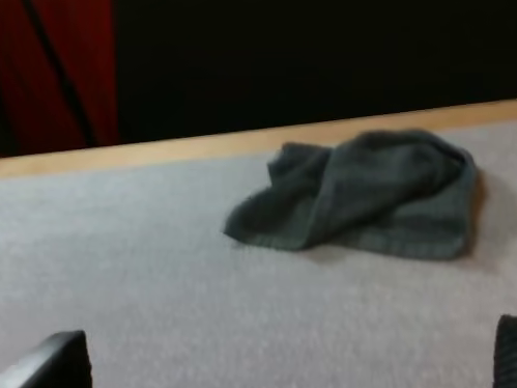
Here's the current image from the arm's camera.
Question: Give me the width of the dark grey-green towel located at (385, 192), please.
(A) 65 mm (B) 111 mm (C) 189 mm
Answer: C

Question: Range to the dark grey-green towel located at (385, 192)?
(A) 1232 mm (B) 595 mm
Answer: B

